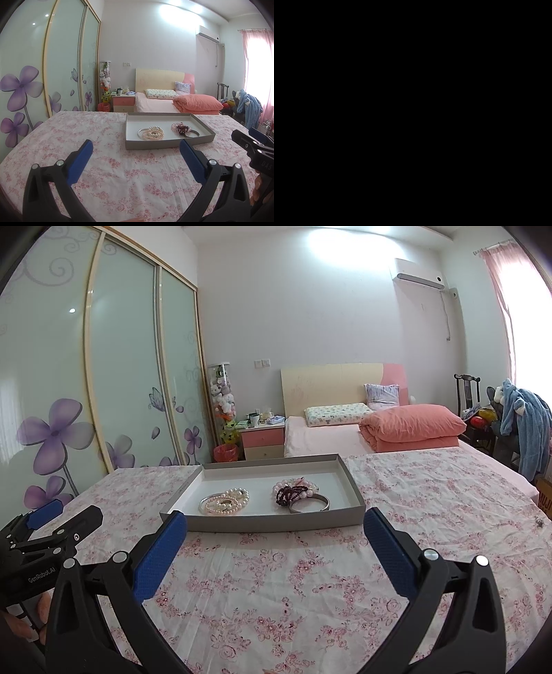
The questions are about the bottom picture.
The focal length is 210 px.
The folded salmon quilt @ (410,428) appears at a camera distance of 1.10 m.
The bed @ (332,437) appears at a camera distance of 1.63 m.
The spot at pixel (219,430) appears at a camera distance of 2.36 m.
The spot at pixel (385,419) appears at a camera distance of 1.19 m.
The shallow grey cardboard tray @ (276,523) appears at a camera distance of 0.29 m.
The spot at pixel (201,519) appears at a camera distance of 0.30 m.
The spot at pixel (456,423) has a depth from the camera of 1.01 m.
By my estimate, the spot at pixel (279,365) is 2.26 m from the camera.
